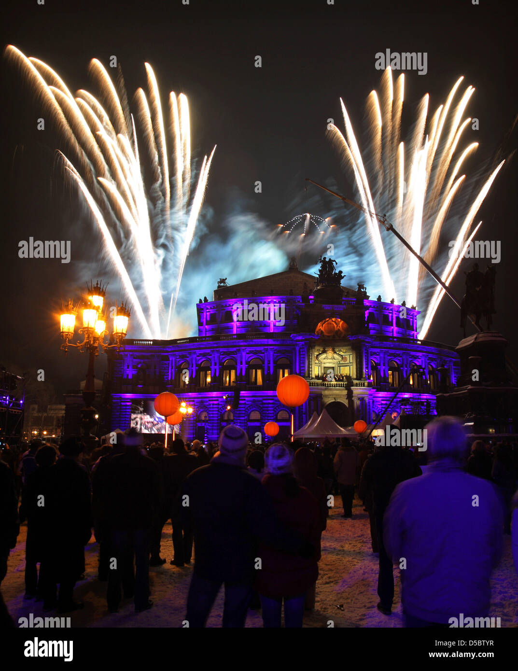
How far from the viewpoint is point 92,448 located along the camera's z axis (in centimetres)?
1273

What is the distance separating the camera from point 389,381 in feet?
181

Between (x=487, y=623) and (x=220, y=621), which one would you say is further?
(x=220, y=621)

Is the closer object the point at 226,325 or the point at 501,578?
the point at 501,578

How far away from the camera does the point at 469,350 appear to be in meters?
22.1

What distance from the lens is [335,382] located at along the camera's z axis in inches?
1913

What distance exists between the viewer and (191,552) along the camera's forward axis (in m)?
9.25

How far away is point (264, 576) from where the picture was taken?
386 cm

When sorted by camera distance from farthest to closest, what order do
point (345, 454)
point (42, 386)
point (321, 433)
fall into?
point (42, 386)
point (321, 433)
point (345, 454)

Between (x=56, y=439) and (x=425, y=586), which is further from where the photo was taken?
(x=56, y=439)

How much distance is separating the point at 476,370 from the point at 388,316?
151 feet

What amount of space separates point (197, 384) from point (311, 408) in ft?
49.8

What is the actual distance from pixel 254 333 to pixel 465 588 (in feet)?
167

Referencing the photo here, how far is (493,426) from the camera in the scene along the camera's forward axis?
66.2 ft

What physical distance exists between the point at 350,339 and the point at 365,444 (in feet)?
110

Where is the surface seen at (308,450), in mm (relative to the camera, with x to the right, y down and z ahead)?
(621, 1453, 6012)

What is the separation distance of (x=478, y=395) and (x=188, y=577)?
16.7m

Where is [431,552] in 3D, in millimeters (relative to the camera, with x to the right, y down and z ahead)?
(1148, 1442, 3174)

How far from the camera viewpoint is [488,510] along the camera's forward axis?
316 cm

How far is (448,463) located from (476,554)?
0.59 metres

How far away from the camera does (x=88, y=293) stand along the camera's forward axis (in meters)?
14.3

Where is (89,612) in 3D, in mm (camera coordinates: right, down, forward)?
(-2146, 3507, 6035)

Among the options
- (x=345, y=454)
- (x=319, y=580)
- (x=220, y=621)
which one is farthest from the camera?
(x=345, y=454)
